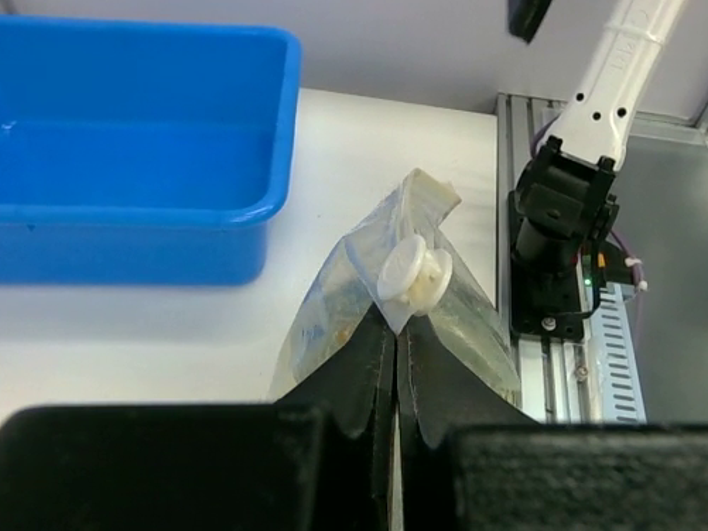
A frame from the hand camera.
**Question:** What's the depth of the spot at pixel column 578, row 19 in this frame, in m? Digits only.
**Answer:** 0.68

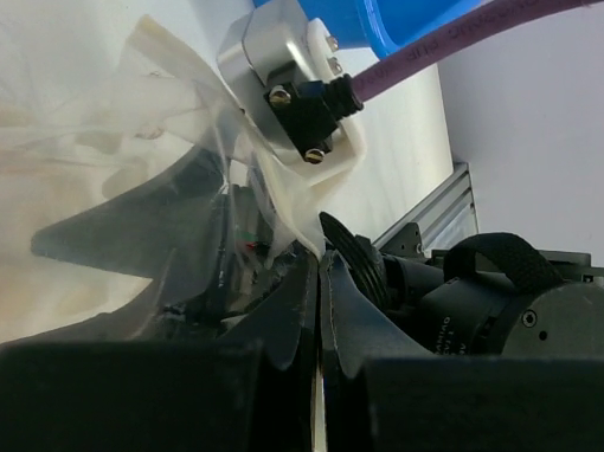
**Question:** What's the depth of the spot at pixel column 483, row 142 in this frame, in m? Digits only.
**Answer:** 0.72

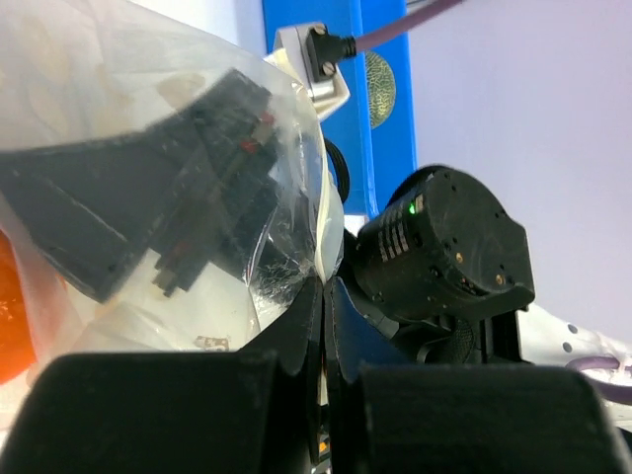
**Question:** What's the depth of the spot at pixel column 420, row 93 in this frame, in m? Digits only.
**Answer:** 0.81

